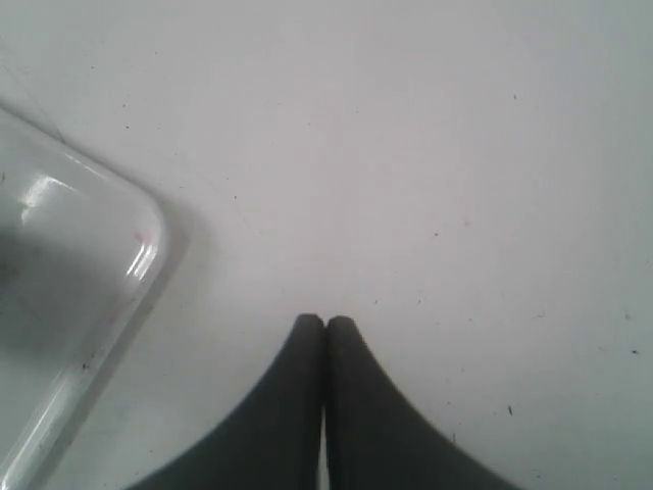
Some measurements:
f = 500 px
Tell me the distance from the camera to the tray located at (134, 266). 284 millimetres
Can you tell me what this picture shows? A dark two-fingered gripper points over a pale, speckled surface, with part of a glossy, round-cornered container at the left edge.
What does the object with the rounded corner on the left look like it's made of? It looks like shiny plastic, though it could be another glossy material.
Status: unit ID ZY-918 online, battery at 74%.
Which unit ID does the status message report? The reported unit ID is ZY-918.
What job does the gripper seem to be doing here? Unclear; it isn't visibly holding anything
